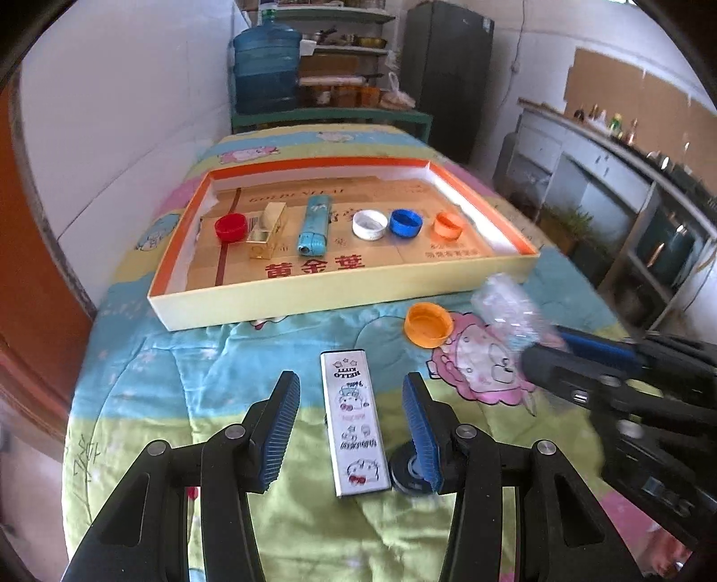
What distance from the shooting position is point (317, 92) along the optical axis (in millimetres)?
846

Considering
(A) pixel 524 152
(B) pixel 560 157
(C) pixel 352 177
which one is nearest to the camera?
(C) pixel 352 177

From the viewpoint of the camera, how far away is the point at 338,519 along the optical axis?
0.326 feet

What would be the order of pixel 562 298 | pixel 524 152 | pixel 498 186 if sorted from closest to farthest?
1. pixel 562 298
2. pixel 524 152
3. pixel 498 186

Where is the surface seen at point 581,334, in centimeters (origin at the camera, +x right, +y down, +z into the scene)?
(11.5, 1.4, 10.4)

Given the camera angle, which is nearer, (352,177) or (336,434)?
(336,434)

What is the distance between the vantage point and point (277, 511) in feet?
0.32

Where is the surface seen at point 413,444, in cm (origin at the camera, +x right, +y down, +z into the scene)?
(2.9, 6.5, 11.8)

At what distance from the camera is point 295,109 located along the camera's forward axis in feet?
2.81

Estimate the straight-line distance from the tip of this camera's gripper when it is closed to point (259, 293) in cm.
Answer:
7.4

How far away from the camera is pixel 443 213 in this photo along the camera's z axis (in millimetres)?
260

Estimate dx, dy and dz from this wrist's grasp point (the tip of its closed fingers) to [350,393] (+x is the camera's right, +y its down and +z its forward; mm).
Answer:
(-1, 9, 5)

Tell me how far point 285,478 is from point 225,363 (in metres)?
0.08

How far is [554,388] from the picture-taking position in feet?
0.29

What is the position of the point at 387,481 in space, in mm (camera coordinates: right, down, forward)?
(15, 79, 106)

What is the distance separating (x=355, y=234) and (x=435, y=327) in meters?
0.12

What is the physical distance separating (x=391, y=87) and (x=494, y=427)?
1.24 m

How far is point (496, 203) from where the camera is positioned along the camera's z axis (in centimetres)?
34.5

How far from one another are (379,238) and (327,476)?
195 mm

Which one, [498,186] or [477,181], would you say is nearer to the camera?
[477,181]

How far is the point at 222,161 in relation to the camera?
409 millimetres

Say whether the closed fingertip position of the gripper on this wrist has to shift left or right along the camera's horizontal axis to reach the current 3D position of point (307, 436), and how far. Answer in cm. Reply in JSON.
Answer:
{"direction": "left", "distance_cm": 2.3}

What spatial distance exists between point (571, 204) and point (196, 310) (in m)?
1.70

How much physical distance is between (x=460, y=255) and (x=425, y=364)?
12.4 cm

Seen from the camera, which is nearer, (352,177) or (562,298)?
(562,298)

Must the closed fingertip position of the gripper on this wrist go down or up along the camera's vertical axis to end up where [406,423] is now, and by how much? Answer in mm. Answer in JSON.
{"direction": "down", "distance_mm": 26}

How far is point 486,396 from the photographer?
14.6 centimetres
